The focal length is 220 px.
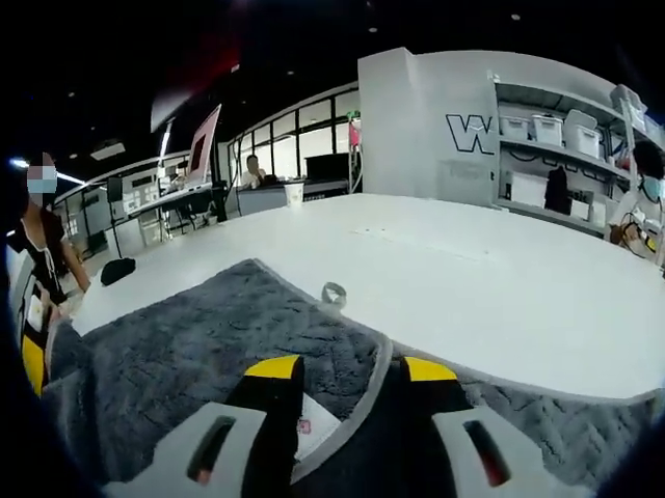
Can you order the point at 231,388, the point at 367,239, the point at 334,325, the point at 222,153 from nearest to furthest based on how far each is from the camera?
1. the point at 231,388
2. the point at 334,325
3. the point at 367,239
4. the point at 222,153

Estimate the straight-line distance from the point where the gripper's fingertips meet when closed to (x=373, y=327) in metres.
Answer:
0.041

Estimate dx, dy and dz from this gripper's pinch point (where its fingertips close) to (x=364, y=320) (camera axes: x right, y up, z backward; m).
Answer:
(0.005, 0.006, -0.049)

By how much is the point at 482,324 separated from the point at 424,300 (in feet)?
0.204

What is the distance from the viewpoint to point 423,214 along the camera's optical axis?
585 mm

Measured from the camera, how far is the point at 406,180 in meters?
2.375

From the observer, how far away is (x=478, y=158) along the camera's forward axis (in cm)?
188.6

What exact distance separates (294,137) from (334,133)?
1118 mm

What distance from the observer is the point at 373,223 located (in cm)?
48.1

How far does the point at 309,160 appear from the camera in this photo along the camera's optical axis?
12.214 feet

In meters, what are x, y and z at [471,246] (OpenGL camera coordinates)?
(0.217, 0.024, -0.333)

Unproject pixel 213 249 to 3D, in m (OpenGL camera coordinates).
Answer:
(-0.252, 0.020, -0.367)

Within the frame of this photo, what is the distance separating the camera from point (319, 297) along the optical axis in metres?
0.212

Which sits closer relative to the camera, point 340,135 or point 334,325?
point 334,325

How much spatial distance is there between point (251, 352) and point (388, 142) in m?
2.691

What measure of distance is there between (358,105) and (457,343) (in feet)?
12.905

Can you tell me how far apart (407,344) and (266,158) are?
18.800 feet

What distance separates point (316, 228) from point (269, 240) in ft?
0.340

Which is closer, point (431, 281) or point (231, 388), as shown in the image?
point (231, 388)

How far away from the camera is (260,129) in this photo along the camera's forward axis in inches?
181.86

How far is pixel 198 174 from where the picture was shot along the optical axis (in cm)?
51.5

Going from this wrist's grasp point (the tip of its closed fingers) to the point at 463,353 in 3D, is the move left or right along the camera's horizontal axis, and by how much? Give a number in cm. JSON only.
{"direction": "right", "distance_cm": 7.4}

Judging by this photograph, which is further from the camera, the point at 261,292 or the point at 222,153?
the point at 222,153

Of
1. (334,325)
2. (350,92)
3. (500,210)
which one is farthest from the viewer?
(350,92)

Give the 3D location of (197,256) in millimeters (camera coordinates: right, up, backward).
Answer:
(-270, 6, -339)

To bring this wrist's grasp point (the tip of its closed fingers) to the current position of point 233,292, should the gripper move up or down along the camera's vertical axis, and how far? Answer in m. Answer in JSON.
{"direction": "up", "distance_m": 0.022}

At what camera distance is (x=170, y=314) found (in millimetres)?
165
